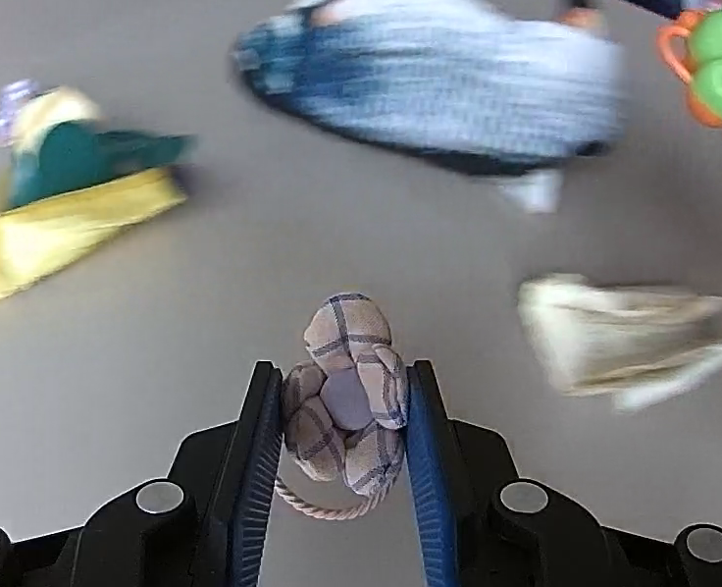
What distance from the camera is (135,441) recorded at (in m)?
0.189

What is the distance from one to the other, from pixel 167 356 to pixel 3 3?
0.268 meters

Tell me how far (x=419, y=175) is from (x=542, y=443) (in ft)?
0.464

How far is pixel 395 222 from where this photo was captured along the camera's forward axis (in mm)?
261

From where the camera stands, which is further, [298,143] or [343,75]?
[298,143]

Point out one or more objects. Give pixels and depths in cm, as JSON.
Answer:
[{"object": "green tape dispenser", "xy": [78, 154], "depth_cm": 23.0}, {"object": "crumpled paper scrap", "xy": [628, 336], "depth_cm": 20.1}, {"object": "small plaid fabric flower toy", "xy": [348, 404], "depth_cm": 11.7}, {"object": "yellow wrapper", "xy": [29, 252], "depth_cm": 21.3}, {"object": "plush fish", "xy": [432, 85], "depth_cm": 24.0}]

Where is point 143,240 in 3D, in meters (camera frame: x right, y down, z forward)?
(-0.092, -0.022, 0.246)

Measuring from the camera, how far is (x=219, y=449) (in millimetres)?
93

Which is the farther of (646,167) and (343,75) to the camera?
(646,167)

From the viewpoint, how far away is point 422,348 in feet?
0.723

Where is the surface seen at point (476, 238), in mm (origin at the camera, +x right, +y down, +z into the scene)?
(50, -24, 258)

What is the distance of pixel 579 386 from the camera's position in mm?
209

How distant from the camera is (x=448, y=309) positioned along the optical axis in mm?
232

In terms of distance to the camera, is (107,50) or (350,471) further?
(107,50)

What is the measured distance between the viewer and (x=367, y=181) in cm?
27.7

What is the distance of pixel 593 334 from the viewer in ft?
0.674

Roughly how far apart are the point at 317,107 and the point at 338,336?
0.181 m

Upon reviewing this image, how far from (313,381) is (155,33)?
33.7 centimetres
